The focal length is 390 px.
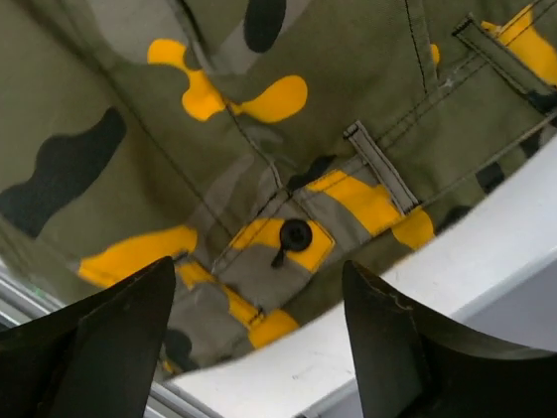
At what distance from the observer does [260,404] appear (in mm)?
319

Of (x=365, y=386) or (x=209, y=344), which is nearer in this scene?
(x=365, y=386)

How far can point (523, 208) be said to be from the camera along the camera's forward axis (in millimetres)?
234

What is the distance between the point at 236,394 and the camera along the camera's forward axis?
1.039 feet

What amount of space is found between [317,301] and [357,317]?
90 mm

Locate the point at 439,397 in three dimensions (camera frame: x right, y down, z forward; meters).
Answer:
(0.026, 0.031, 0.062)

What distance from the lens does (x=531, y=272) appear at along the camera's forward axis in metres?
0.252

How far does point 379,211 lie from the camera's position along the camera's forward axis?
20.1 centimetres

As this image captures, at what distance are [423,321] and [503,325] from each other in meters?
0.221

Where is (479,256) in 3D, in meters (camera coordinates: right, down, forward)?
(0.129, 0.031, 0.249)

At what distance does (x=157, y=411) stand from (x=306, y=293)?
0.712ft

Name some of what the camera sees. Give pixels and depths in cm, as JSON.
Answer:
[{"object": "black button", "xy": [294, 234], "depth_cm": 20.6}]

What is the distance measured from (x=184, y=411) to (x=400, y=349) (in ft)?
1.023

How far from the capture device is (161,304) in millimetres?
129

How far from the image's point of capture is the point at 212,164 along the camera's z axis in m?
0.207

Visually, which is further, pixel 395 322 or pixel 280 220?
pixel 280 220

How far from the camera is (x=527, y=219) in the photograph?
0.777 feet

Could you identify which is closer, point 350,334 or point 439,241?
point 350,334
